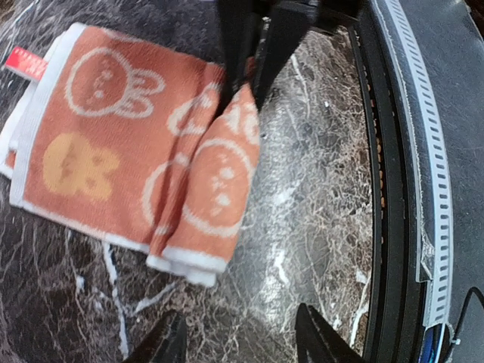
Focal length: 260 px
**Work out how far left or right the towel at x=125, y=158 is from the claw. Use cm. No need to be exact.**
Should be 7 cm to the left.

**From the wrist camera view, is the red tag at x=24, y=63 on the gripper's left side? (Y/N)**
Y

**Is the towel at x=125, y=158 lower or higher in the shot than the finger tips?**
The towel at x=125, y=158 is higher in the shot.

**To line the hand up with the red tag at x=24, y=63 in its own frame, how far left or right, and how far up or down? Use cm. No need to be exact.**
Move 16 cm to the left and 11 cm up.

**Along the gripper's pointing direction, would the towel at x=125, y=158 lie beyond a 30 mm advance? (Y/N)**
Y

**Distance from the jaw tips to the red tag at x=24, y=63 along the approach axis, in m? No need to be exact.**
Around 0.09 m forward.

